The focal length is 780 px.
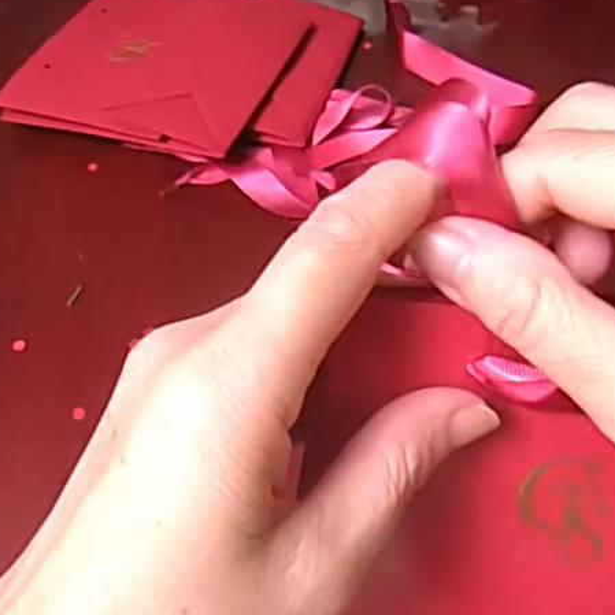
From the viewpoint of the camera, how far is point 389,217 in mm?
152

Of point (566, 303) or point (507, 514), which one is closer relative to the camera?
point (566, 303)

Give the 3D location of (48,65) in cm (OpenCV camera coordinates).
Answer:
(-15.1, -14.2, 44.4)

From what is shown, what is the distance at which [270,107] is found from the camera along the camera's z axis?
0.432m

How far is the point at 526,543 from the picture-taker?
20.0cm

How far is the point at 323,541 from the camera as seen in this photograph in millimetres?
151

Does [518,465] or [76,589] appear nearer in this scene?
[76,589]

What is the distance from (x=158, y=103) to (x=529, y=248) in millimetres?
303

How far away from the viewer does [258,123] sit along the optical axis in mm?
422

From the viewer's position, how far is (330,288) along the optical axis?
5.73 inches

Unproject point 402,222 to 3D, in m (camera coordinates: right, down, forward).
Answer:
(0.019, -0.017, 0.154)

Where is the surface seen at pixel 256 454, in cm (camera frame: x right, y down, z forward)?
(-0.9, 2.5, 13.8)

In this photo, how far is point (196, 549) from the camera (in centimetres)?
13.6

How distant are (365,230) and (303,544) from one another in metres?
0.060

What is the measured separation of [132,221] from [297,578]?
0.281 m

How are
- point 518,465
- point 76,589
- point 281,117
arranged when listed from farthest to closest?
point 281,117 → point 518,465 → point 76,589

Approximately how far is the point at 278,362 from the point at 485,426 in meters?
0.060

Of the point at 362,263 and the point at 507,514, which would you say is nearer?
the point at 362,263

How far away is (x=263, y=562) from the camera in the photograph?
0.471 feet

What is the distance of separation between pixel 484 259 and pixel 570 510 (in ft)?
0.262

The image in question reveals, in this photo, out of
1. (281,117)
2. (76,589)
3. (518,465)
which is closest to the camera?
(76,589)

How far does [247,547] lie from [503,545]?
0.084 metres

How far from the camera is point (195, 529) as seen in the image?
0.446 feet
